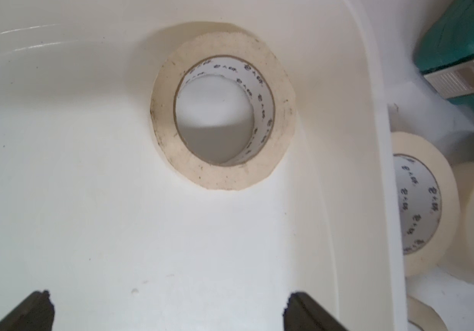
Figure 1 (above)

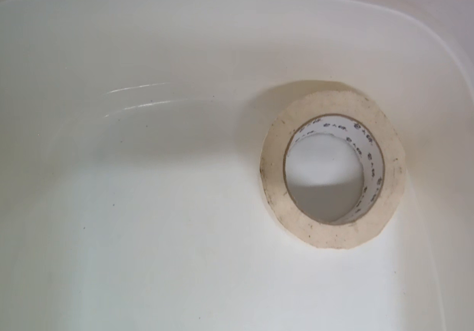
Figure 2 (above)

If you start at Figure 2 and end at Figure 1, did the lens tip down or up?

down

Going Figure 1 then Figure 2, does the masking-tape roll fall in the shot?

yes

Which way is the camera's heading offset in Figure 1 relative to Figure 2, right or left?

right

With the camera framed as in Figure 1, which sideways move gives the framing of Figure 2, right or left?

left

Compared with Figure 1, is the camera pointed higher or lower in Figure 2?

higher

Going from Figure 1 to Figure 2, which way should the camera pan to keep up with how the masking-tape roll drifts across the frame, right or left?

right

